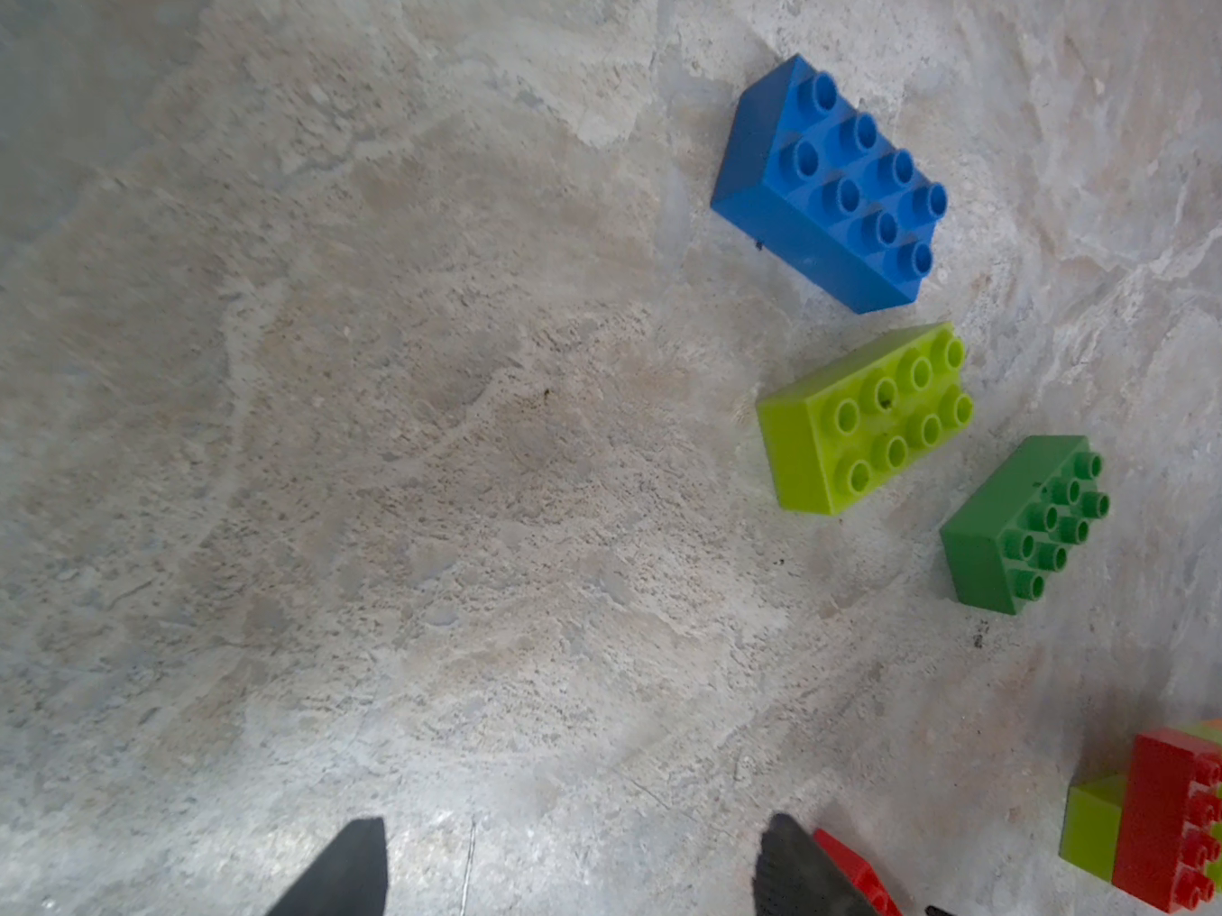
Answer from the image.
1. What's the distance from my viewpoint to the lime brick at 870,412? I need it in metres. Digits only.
0.162
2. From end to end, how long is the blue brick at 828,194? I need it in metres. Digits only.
0.065
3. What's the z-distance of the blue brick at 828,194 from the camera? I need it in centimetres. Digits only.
14.8
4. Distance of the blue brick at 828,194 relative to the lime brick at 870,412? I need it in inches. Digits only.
2.1
